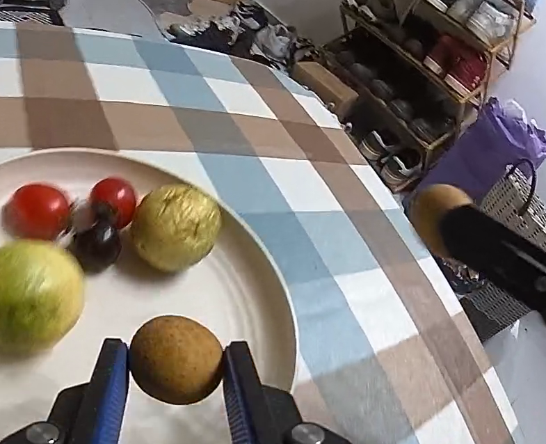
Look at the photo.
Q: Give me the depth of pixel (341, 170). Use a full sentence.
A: In this image, the depth of pixel (341, 170) is roughly 50.6 centimetres.
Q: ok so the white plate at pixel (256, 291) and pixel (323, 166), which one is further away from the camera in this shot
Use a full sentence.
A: Measured from the camera, the farther of the white plate at pixel (256, 291) and pixel (323, 166) is pixel (323, 166).
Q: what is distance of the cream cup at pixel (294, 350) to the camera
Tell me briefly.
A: No cream cup in view, so I can't say.
